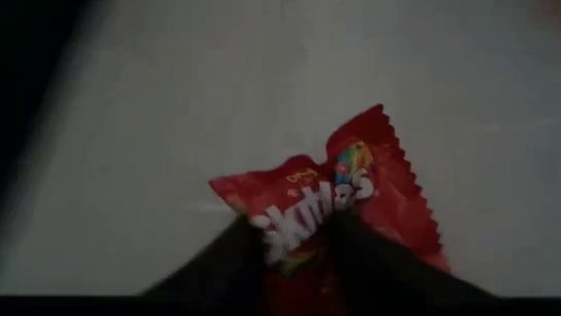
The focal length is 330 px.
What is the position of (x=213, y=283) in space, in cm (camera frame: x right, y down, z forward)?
(-1.2, 2.3, 6.0)

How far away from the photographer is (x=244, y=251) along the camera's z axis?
0.077m

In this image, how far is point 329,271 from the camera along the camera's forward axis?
9.1cm

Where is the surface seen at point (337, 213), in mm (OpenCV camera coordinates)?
(17, 17, 102)

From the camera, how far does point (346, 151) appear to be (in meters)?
0.097

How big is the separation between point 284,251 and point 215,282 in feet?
0.106

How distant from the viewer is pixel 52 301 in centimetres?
3.3

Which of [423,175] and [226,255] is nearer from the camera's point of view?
[226,255]

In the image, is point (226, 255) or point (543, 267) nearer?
point (226, 255)

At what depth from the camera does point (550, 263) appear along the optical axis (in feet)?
0.318

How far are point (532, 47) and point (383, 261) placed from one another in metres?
0.098

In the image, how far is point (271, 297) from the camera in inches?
3.50

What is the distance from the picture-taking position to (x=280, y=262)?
89mm

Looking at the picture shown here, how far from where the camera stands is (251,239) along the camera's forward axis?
0.087 metres

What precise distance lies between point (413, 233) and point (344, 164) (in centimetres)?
2.6

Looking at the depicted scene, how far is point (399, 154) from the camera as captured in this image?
3.86 inches

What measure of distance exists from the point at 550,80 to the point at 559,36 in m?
0.018

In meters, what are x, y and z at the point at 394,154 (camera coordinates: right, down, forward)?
(0.033, -0.001, 0.098)

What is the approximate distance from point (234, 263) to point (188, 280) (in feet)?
0.038

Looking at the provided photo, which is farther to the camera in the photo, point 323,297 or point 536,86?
point 536,86

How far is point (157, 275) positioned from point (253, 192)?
0.042 metres
